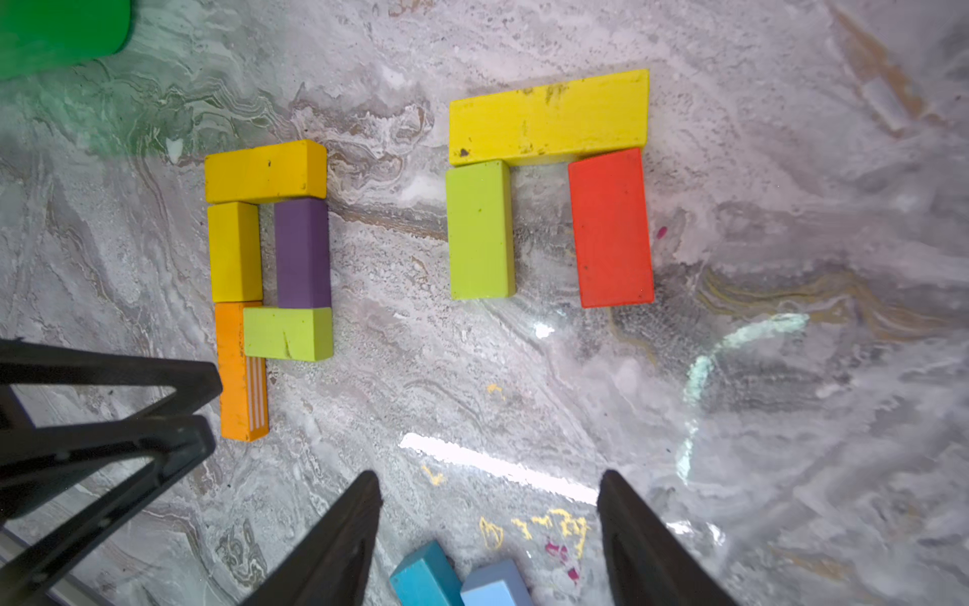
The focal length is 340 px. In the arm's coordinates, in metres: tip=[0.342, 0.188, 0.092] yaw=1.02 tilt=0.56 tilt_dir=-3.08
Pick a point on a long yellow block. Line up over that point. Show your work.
Long yellow block: pixel (570, 120)
Going straight down, the gripper lands at: (542, 403)
Gap right in the image ≈ 0.015 m
Gap up in the image ≈ 0.121 m
Image right, in the arm's axes = (cos(yaw), sin(yaw)) = (cos(1.02), sin(1.02)) = (0.523, 0.852)
Image up, in the arm's axes = (-sin(yaw), cos(yaw)) = (-0.852, 0.523)
Move = gap right · image right + gap up · image up = 0.015 · (0.523, 0.852) + 0.121 · (-0.852, 0.523) = (-0.095, 0.076) m
Goal = tip + move = (0.342, 0.188) + (-0.095, 0.076) = (0.247, 0.264) m
Distance to move = √((-0.095)² + 0.076²) = 0.122 m
Lined up before moving (within 0.02 m)? 0.122 ≥ 0.02, so no
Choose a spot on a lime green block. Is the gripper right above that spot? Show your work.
Lime green block: pixel (479, 184)
Going straight down, the gripper lands at: (542, 403)
Gap right in the image ≈ -0.027 m
Gap up in the image ≈ 0.100 m
Image right, in the arm's axes = (cos(yaw), sin(yaw)) = (cos(1.02), sin(1.02)) = (0.523, 0.852)
Image up, in the arm's axes = (-sin(yaw), cos(yaw)) = (-0.852, 0.523)
Move = gap right · image right + gap up · image up = -0.027 · (0.523, 0.852) + 0.100 · (-0.852, 0.523) = (-0.099, 0.029) m
Goal = tip + move = (0.342, 0.188) + (-0.099, 0.029) = (0.243, 0.217) m
Distance to move = √((-0.099)² + 0.029²) = 0.103 m
Lined up (within 0.02 m)? 0.103 ≥ 0.02, so no
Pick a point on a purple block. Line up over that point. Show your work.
Purple block: pixel (301, 217)
Going straight down, the gripper lands at: (542, 403)
Gap right in the image ≈ -0.140 m
Gap up in the image ≈ 0.092 m
Image right, in the arm's axes = (cos(yaw), sin(yaw)) = (cos(1.02), sin(1.02)) = (0.523, 0.852)
Image up, in the arm's axes = (-sin(yaw), cos(yaw)) = (-0.852, 0.523)
Move = gap right · image right + gap up · image up = -0.140 · (0.523, 0.852) + 0.092 · (-0.852, 0.523) = (-0.152, -0.071) m
Goal = tip + move = (0.342, 0.188) + (-0.152, -0.071) = (0.190, 0.117) m
Distance to move = √((-0.152)² + (-0.071)²) = 0.168 m
Lined up before moving (within 0.02 m)? 0.168 ≥ 0.02, so no
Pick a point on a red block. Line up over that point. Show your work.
Red block: pixel (610, 221)
Going straight down, the gripper lands at: (542, 403)
Gap right in the image ≈ 0.032 m
Gap up in the image ≈ 0.080 m
Image right, in the arm's axes = (cos(yaw), sin(yaw)) = (cos(1.02), sin(1.02)) = (0.523, 0.852)
Image up, in the arm's axes = (-sin(yaw), cos(yaw)) = (-0.852, 0.523)
Move = gap right · image right + gap up · image up = 0.032 · (0.523, 0.852) + 0.080 · (-0.852, 0.523) = (-0.051, 0.069) m
Goal = tip + move = (0.342, 0.188) + (-0.051, 0.069) = (0.291, 0.257) m
Distance to move = √((-0.051)² + 0.069²) = 0.086 m
Lined up before moving (within 0.02 m)? 0.086 ≥ 0.02, so no
